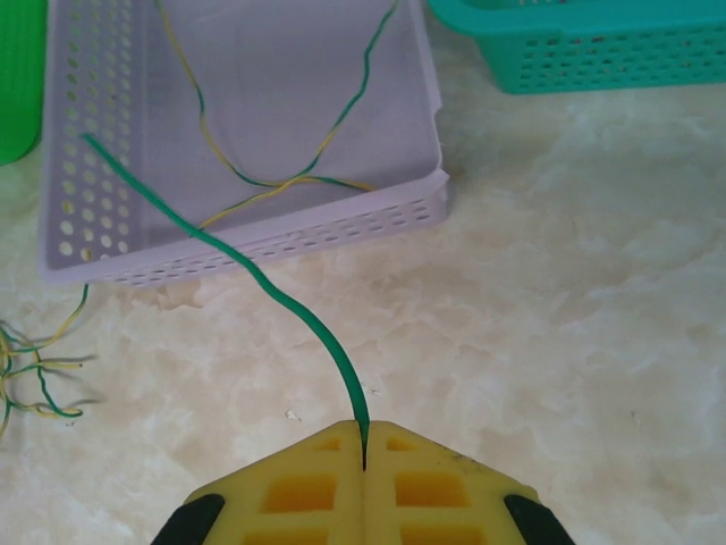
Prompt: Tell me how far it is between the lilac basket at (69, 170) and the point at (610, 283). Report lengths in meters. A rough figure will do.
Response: 0.36 m

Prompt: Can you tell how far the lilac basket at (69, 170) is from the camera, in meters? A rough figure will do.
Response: 0.30 m

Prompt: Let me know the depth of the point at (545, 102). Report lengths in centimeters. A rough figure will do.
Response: 30 cm

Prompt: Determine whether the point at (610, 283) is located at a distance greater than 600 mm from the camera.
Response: no

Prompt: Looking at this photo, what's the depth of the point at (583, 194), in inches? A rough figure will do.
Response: 11 in

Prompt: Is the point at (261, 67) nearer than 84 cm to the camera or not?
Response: yes

